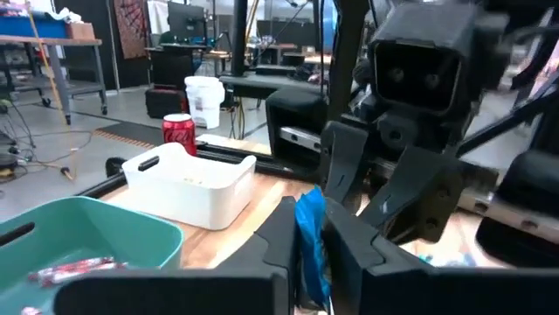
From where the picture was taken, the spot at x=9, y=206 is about 1873mm away.
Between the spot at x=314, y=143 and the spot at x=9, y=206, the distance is 2515mm.
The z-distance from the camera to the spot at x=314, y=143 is 195mm.
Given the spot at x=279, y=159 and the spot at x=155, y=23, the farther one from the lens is the spot at x=155, y=23.
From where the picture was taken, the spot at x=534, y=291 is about 35mm away.
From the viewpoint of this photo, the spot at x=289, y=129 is 205mm away.
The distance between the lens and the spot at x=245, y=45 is 1016mm.
